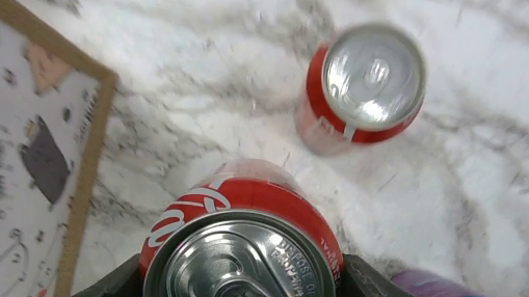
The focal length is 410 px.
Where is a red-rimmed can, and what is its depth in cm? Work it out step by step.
Position in the image: (363, 93)
Opposite edges: (342, 32), (373, 142)
Size in the image = sqrt((373 - 342)^2 + (142 - 32)^2) = 114 px
Physical size ≈ 5.8 cm
Depth = focal length * physical size / size in the image = 410 * 5.8 / 114 = 20.9 cm
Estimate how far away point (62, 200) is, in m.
0.284
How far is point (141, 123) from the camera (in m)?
0.319
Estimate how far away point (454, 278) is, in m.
0.328
